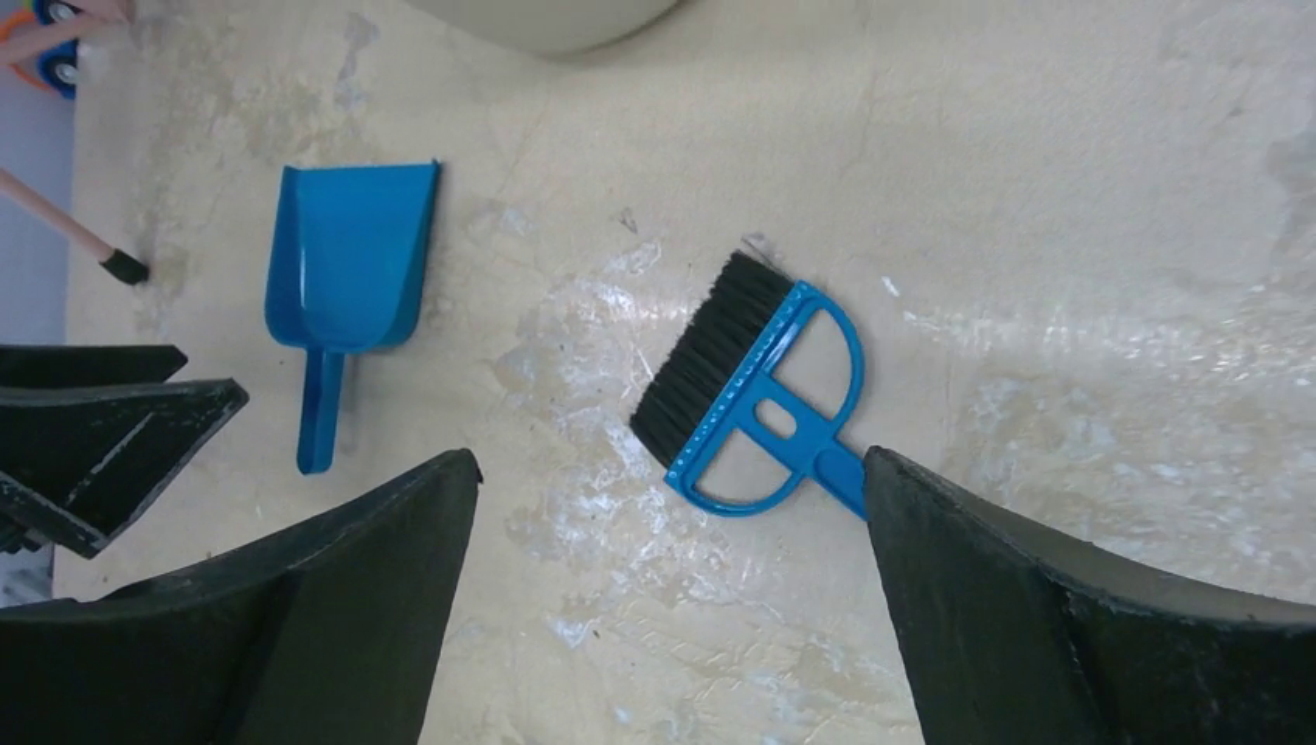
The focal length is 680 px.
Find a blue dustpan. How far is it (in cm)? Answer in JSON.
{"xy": [354, 221], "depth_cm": 40.2}
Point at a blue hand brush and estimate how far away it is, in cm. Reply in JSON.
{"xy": [705, 391], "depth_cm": 29.8}
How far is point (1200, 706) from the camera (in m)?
0.053
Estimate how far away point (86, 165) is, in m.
0.557
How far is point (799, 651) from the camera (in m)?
0.285
